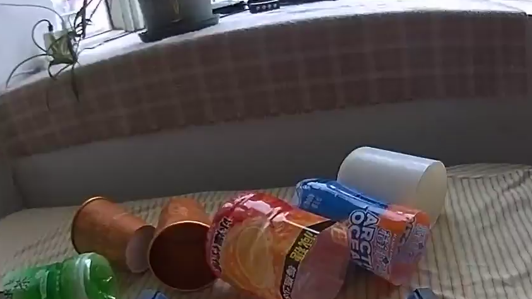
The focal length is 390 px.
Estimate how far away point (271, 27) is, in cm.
49.3
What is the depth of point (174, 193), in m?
0.625
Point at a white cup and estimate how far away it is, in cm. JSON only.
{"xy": [390, 177], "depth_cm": 34.7}
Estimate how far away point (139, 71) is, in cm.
53.4
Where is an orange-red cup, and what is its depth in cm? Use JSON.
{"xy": [177, 260], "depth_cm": 34.7}
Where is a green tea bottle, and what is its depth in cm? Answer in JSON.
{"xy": [72, 291], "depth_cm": 28.6}
